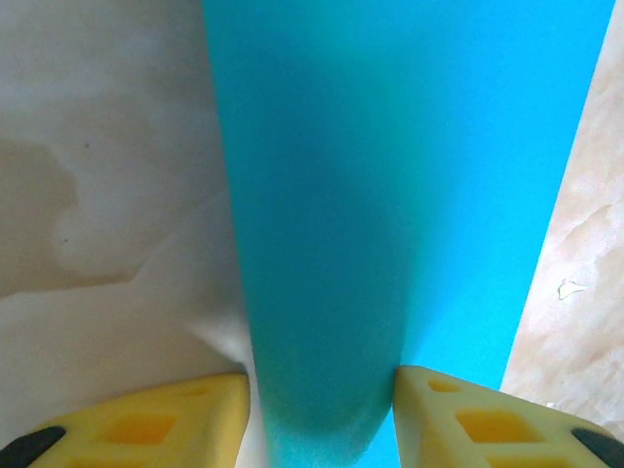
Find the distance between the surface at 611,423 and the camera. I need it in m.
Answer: 0.241
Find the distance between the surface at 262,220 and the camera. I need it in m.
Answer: 0.073
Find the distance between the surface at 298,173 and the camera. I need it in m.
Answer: 0.071
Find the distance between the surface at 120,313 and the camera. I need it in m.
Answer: 0.070
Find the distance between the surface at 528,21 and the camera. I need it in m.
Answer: 0.079
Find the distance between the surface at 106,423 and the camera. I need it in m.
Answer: 0.067
